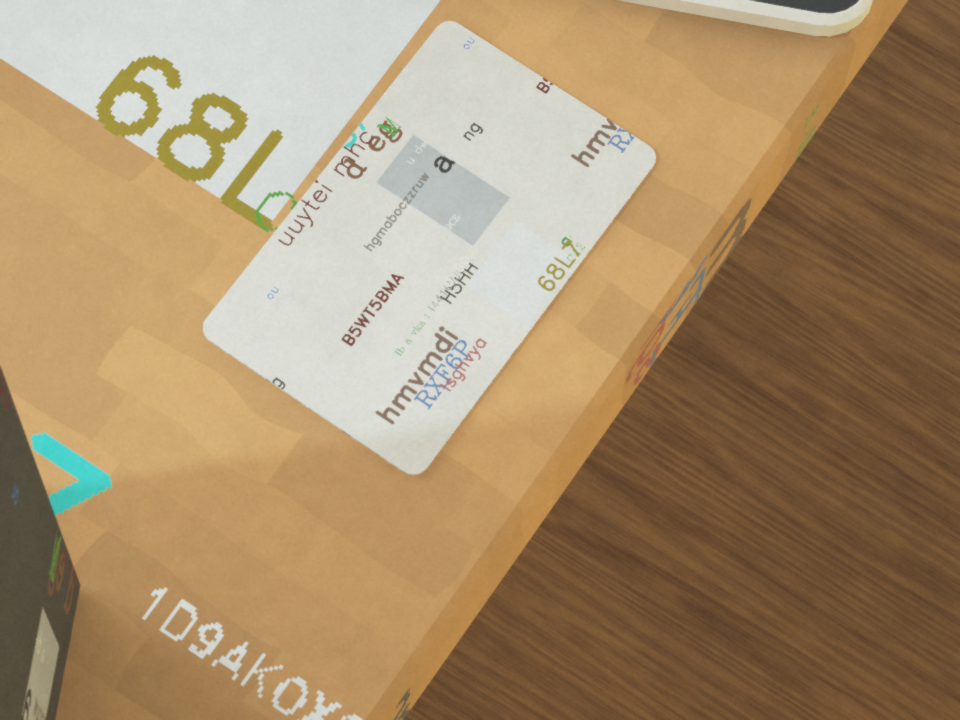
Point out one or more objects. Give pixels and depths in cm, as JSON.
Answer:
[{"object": "card", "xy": [429, 247], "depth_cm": 63.1}]

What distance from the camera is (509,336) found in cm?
62.4

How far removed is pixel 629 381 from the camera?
2.094 ft

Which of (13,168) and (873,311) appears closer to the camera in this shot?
(13,168)

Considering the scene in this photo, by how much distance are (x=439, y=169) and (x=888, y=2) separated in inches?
4.08

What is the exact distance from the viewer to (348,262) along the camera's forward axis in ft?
2.064

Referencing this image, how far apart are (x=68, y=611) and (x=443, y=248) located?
106 millimetres

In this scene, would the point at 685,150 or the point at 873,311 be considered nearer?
the point at 685,150

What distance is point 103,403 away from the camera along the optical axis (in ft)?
2.030

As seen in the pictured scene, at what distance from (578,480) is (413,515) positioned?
28.53 inches

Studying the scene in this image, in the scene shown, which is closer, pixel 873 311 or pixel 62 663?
pixel 62 663

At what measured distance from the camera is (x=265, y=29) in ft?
2.126

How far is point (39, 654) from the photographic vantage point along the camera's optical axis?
0.566 m

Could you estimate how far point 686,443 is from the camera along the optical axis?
1341 mm

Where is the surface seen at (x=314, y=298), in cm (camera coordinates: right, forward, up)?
(-3.3, 62.6, 1.2)

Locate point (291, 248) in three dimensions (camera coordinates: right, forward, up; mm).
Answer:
(-38, 630, 22)

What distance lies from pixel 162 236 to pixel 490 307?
68mm

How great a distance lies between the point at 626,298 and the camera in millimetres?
628
